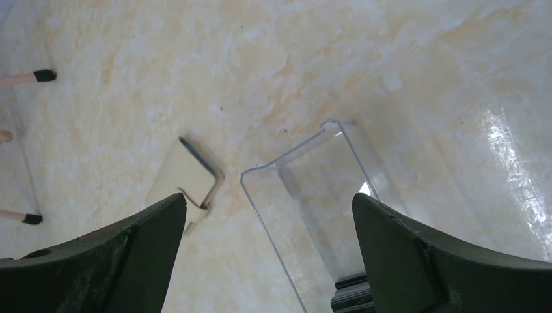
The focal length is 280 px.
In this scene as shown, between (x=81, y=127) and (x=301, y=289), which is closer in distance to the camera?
(x=301, y=289)

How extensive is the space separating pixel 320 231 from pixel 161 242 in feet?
0.595

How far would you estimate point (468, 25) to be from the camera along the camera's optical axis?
204mm

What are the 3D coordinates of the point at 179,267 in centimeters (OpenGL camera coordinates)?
(-12.6, -14.2, -36.4)

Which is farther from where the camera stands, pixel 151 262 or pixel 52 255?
pixel 151 262

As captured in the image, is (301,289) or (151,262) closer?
(151,262)

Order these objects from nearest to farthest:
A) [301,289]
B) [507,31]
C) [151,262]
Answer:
[151,262] → [507,31] → [301,289]

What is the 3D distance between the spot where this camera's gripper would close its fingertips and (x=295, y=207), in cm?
13.6

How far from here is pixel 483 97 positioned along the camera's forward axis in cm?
20.2

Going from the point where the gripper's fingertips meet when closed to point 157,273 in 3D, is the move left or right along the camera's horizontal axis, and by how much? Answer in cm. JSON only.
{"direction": "left", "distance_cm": 4.3}

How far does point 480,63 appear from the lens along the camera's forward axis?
202mm

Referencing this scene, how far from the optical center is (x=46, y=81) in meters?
0.475

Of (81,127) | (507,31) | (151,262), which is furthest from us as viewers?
(81,127)

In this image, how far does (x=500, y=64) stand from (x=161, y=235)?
242mm

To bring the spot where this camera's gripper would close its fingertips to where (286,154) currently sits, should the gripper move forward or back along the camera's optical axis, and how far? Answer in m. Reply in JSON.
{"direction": "forward", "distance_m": 0.131}

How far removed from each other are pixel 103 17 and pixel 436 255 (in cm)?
50.3

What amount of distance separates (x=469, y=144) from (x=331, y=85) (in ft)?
0.392

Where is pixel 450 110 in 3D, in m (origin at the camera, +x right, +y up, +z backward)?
(0.133, 0.037, -0.213)

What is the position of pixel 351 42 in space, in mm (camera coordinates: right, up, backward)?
(66, 100, -244)

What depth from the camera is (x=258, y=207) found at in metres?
0.301

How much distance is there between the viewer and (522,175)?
7.67 inches

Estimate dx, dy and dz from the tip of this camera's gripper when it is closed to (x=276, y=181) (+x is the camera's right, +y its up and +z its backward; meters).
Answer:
(0.004, -0.003, -0.139)

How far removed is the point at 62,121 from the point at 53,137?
0.044 metres

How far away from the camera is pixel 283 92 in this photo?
278mm

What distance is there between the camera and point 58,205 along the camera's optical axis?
1.652 feet

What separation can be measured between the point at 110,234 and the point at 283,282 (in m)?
0.237

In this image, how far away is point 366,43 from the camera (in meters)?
0.238
